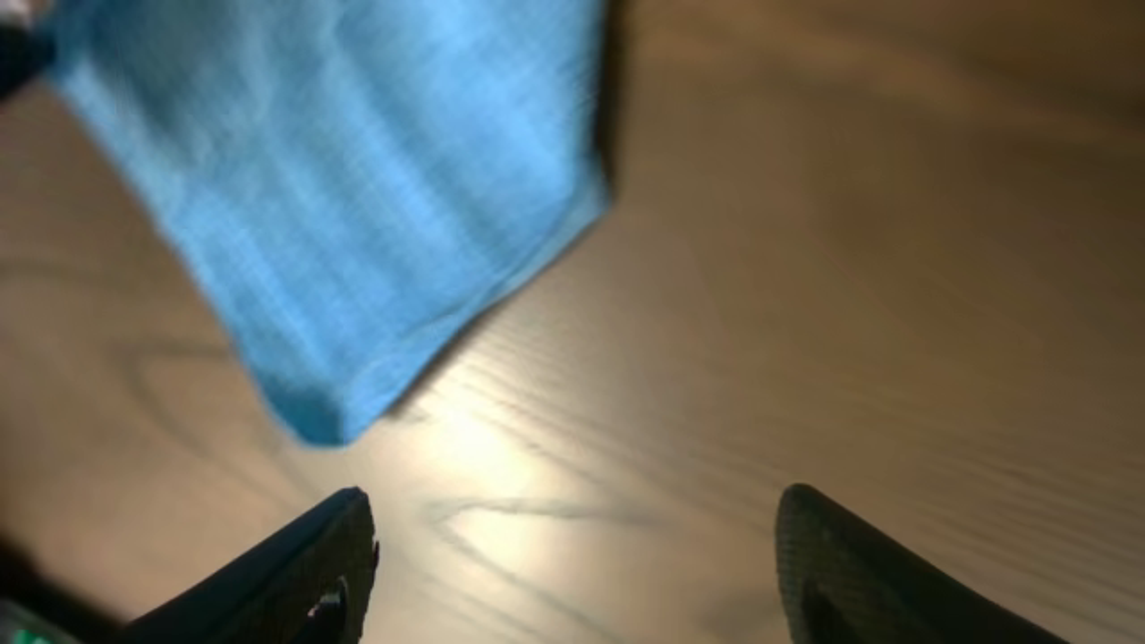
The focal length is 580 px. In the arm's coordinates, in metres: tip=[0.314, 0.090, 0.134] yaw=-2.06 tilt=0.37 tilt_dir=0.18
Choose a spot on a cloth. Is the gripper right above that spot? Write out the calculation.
Cloth: pixel (344, 140)
Going straight down, the gripper lands at: (655, 357)
Error right in the image ≈ -0.136 m
Error up in the image ≈ 0.090 m
Image right, in the arm's axes = (cos(yaw), sin(yaw)) = (cos(-2.06), sin(-2.06)) = (-0.470, -0.883)
Image up, in the arm's axes = (-sin(yaw), cos(yaw)) = (0.883, -0.470)
Move = error right · image right + error up · image up = -0.136 · (-0.470, -0.883) + 0.090 · (0.883, -0.470) = (0.143, 0.078) m
Target = tip + move = (0.314, 0.090) + (0.143, 0.078) = (0.457, 0.168) m
Distance to move = √(0.143² + 0.078²) = 0.163 m
Lined up (within 0.02 m)? 0.163 ≥ 0.02, so no
